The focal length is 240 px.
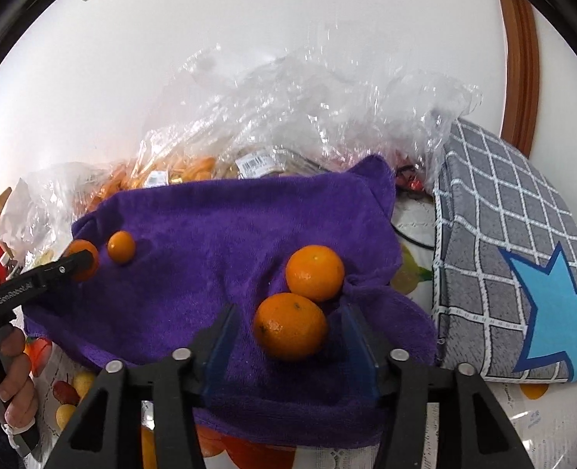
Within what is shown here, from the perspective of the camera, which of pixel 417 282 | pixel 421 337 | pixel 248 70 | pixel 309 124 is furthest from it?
pixel 248 70

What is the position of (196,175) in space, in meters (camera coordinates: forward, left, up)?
(0.294, 0.121, 0.080)

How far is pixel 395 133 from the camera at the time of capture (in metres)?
0.212

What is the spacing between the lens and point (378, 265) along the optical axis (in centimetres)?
14.5

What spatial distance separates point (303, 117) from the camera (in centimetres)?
27.5

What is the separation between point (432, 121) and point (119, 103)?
50.6cm

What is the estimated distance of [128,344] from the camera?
0.454 feet

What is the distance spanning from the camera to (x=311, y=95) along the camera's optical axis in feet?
0.860

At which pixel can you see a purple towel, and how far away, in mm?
(215, 225), 241 mm

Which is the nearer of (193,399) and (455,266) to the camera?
(193,399)

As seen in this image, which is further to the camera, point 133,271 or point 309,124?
point 309,124

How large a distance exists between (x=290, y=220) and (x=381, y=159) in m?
0.111

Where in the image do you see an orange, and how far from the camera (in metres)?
(315, 273), 0.148 metres

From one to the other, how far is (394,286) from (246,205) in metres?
0.166

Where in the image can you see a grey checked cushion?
(517,256)

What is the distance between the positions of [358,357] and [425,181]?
20.9 centimetres

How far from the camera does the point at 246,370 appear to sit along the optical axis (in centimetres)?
12.3

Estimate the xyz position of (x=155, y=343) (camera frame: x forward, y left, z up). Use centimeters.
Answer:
(14.1, 9.8, -7.8)

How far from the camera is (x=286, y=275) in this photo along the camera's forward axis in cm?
16.1

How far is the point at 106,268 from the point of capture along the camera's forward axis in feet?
0.665
